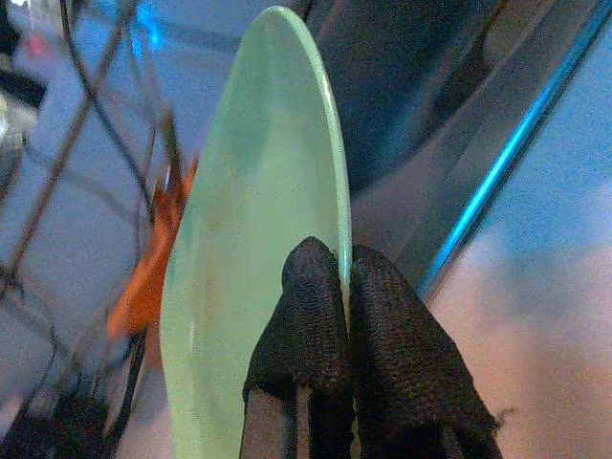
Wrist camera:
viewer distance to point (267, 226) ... 17.2 centimeters
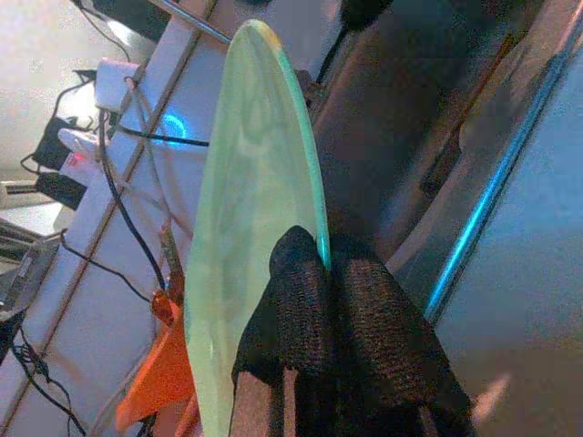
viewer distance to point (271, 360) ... 6.0 centimeters
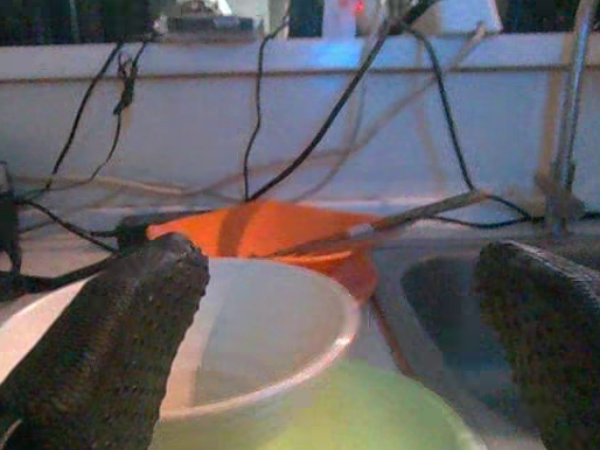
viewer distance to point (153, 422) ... 7.8 centimeters
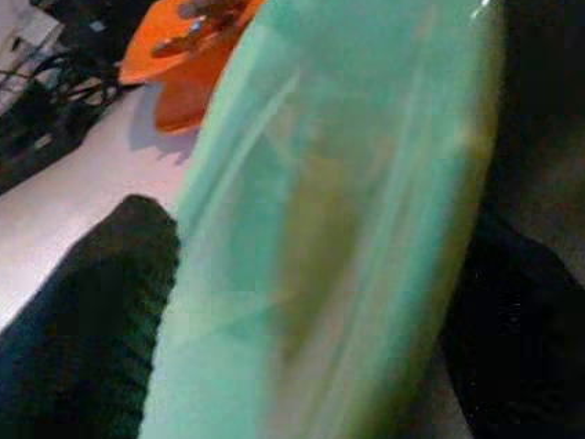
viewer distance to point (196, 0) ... 28.0 centimeters
